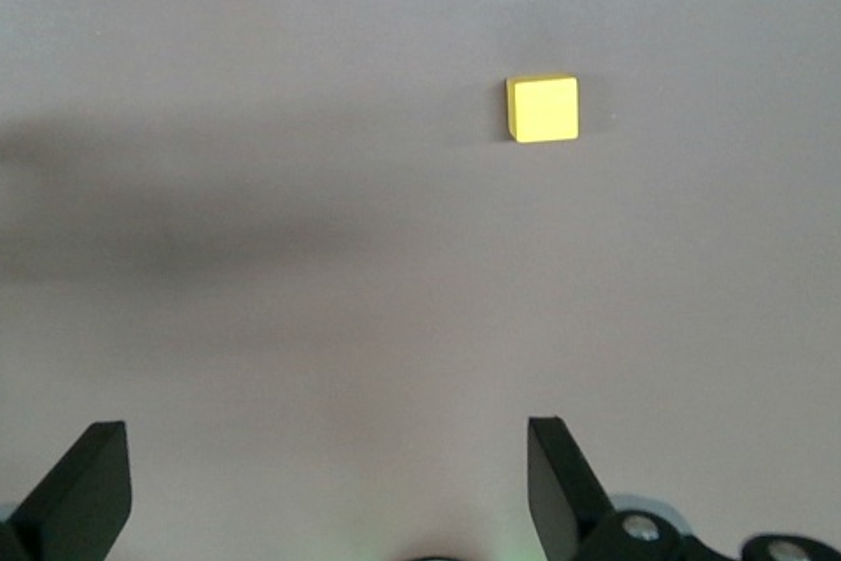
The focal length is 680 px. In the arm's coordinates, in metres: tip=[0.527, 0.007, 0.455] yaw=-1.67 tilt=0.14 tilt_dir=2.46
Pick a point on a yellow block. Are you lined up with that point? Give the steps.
Yellow block: pixel (542, 102)
Where the gripper would land: (397, 131)
Error right in the picture ≈ 0.119 m
Error up in the picture ≈ 0.032 m
Picture right, in the arm's axes = (cos(yaw), sin(yaw)) = (cos(-1.67), sin(-1.67)) = (-0.099, -0.995)
Picture up, in the arm's axes = (-sin(yaw), cos(yaw)) = (0.995, -0.099)
Move = error right × picture right + error up × picture up = 0.119 × (-0.099, -0.995) + 0.032 × (0.995, -0.099) = (0.020, -0.122) m
Goal = tip + move = (0.527, 0.007) + (0.020, -0.122) = (0.547, -0.115) m
Length of the move = √(0.020² + (-0.122)²) = 0.124 m
Lined up (within 0.02 m)? 0.124 ≥ 0.02, so no
